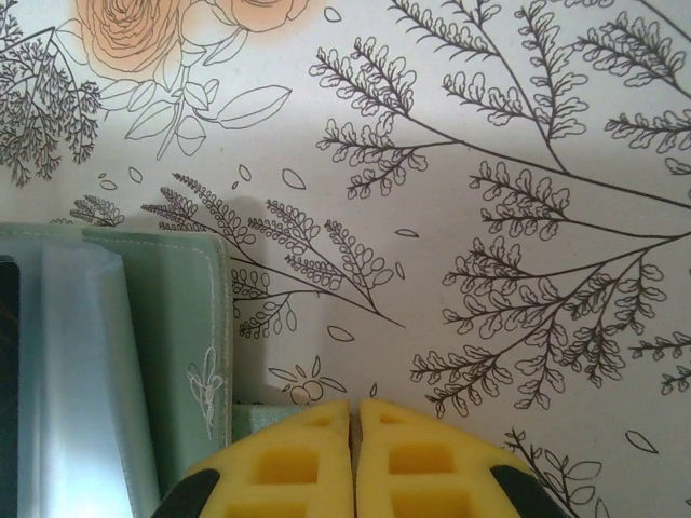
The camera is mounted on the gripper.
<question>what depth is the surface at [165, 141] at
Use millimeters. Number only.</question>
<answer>109</answer>
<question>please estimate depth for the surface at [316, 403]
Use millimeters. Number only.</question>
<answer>99</answer>
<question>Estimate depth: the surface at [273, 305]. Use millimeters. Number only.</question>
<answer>101</answer>
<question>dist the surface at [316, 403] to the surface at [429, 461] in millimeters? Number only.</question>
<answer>34</answer>
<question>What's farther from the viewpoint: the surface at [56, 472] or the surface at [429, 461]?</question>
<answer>surface at [56, 472]</answer>
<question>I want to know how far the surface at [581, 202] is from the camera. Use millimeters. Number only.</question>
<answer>78</answer>
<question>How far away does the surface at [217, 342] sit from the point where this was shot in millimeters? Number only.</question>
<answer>90</answer>
